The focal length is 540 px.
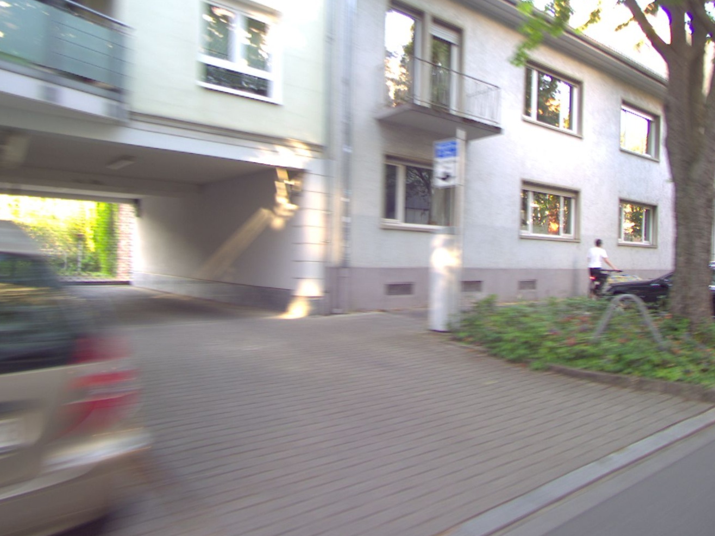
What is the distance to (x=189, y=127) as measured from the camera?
8.68 metres

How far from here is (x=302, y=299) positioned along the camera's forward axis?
33.8 ft

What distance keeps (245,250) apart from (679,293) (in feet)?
28.1

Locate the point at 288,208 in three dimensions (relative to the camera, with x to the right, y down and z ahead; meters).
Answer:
(-1.38, -1.15, 10.78)

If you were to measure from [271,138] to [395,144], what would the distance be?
303 centimetres

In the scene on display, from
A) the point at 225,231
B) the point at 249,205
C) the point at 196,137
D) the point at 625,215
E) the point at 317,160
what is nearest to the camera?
the point at 196,137

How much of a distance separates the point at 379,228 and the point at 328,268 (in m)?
1.62

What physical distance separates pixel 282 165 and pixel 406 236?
3237 mm

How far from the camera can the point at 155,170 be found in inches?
477

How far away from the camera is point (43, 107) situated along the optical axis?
23.7 ft

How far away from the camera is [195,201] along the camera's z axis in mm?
14472

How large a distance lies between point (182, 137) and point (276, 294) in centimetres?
373

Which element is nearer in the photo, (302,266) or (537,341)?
(537,341)

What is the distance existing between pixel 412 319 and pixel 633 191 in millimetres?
12348

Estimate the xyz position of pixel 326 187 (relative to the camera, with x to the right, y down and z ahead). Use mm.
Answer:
(-585, -1485, 10267)

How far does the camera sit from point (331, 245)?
10.5 meters

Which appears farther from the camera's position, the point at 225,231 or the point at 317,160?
the point at 225,231

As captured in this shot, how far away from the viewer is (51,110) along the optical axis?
7.36m

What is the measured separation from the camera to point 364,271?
11.0 m

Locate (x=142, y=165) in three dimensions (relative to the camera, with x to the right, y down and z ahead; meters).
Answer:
(-4.53, -2.08, 11.39)

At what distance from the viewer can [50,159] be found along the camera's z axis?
35.8 ft

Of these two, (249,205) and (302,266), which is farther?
(249,205)

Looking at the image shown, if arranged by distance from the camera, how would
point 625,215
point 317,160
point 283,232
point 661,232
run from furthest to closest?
point 661,232 → point 625,215 → point 283,232 → point 317,160
